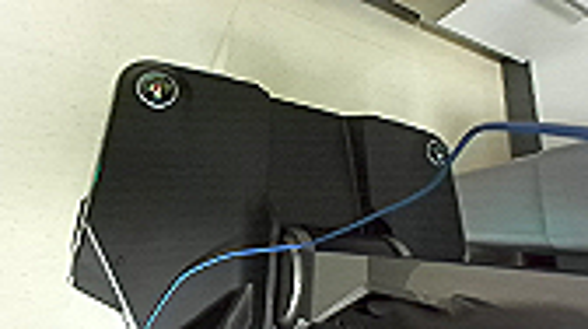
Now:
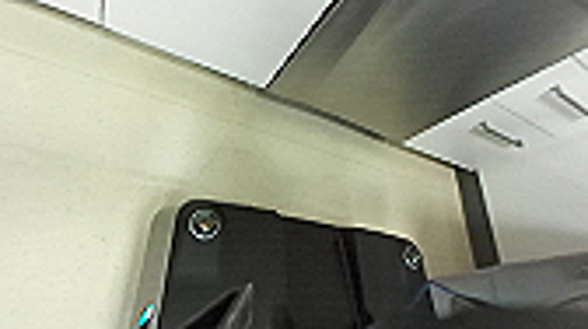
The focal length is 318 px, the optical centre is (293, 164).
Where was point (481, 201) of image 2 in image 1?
[530, 99]
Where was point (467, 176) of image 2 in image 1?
[516, 69]
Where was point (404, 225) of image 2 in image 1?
[431, 122]
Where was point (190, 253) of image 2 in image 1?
[136, 119]
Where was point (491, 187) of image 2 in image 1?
[545, 79]
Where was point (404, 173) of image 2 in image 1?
[437, 63]
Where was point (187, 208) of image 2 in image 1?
[134, 68]
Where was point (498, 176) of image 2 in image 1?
[559, 65]
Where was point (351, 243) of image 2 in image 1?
[358, 127]
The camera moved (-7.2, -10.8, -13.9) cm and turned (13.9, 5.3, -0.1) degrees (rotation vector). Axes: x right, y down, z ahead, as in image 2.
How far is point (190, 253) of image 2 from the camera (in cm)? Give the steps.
Same point in image 1: (136, 119)
Lens distortion: small
Without the rotation = (136, 119) rotated by (-13.9, -5.3, 0.1) degrees = (98, 196)
Disparity in x = 98 - 190 = -92 px
Pixels from centre = 98 - 293 = -195 px
Depth = (focal length * move right - pixels from centre * move ahead) / disparity = (318 * (-7.2) - (-195) * (-13.9)) / (-92) = (-2289.6 - 2710.5) / (-92) = -5000.1 / (-92) = 54.3 cm
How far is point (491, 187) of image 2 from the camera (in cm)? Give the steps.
Same point in image 1: (545, 79)
Lens distortion: small
Without the rotation = (545, 79) rotated by (-13.9, -5.3, 0.1) degrees = (493, 161)
Disparity in y = 161 - 187 = -26 px
Pixels from centre = 161 - 164 = -3 px
Depth = (focal length * move down - pixels from centre * move ahead) / disparity = (318 * (-10.8) - (-3) * (-13.9)) / (-26) = (-3434.4 - 41.7) / (-26) = -3476.1 / (-26) = 133.7 cm
